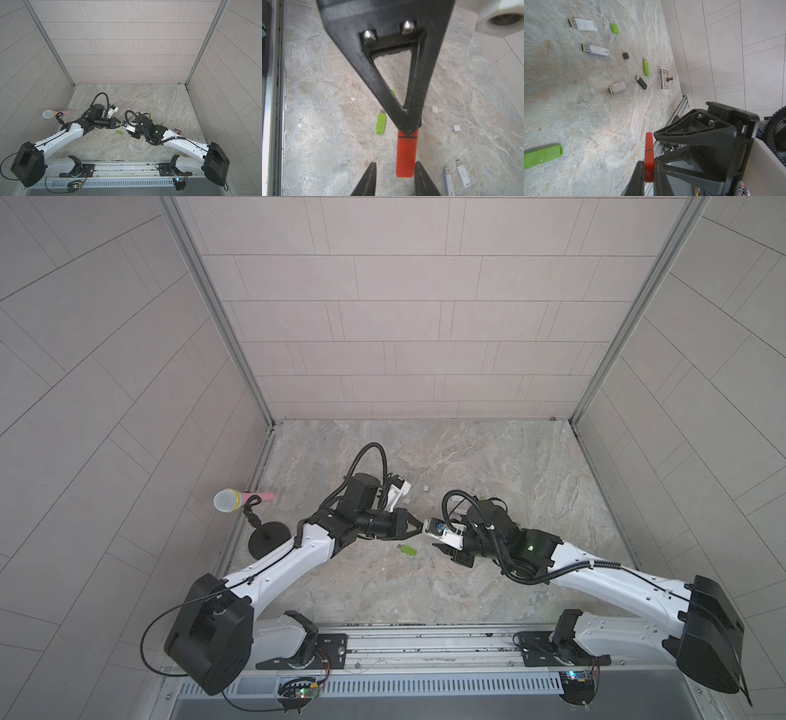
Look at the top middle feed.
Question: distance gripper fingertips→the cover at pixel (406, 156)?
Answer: roughly 0.5 inches

